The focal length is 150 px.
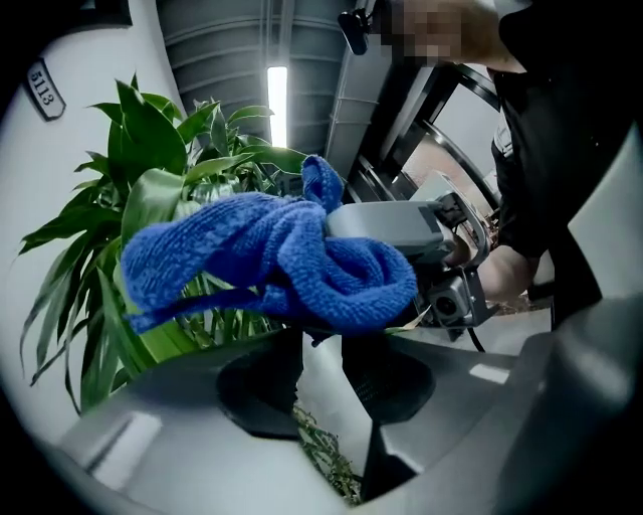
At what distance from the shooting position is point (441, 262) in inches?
4.99

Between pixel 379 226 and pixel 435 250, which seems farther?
pixel 435 250

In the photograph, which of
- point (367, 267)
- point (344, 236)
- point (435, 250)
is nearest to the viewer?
point (367, 267)

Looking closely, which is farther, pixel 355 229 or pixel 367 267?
pixel 355 229

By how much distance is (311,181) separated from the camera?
3.92 inches

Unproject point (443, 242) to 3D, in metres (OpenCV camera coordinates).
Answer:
(0.103, -0.010, 0.107)

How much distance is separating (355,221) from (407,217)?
0.041m

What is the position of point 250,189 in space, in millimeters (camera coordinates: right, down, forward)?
(-130, -121, 252)

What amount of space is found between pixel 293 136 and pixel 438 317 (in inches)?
100.78

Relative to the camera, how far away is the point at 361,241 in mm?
69

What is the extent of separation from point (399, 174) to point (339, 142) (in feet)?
3.737

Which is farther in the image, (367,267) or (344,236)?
(344,236)

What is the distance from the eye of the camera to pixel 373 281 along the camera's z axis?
0.061 m

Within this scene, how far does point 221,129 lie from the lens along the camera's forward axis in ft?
0.742

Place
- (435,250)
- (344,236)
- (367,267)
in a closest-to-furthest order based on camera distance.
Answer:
1. (367,267)
2. (344,236)
3. (435,250)

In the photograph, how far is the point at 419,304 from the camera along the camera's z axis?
5.31 inches

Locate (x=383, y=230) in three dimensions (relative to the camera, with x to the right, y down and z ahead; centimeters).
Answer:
(3.8, -1.5, 8.8)

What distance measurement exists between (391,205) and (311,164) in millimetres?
63

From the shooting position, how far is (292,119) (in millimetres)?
1619

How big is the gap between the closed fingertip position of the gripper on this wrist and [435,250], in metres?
0.108

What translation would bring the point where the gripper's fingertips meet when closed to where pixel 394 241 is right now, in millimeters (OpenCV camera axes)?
(37, -61, -23)

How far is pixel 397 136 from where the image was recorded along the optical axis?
174.3cm

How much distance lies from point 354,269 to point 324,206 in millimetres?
50

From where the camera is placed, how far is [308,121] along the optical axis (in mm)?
1723

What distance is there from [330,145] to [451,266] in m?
2.386
